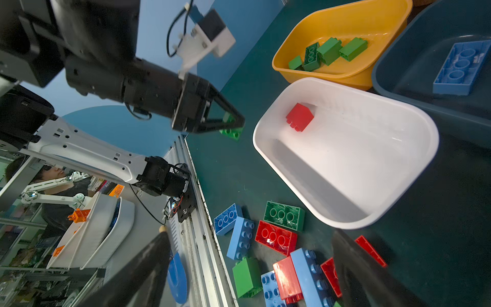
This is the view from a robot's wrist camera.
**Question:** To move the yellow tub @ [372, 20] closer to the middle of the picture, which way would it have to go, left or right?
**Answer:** left

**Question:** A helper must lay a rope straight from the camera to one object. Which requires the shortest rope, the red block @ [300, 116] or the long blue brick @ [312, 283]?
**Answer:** the long blue brick

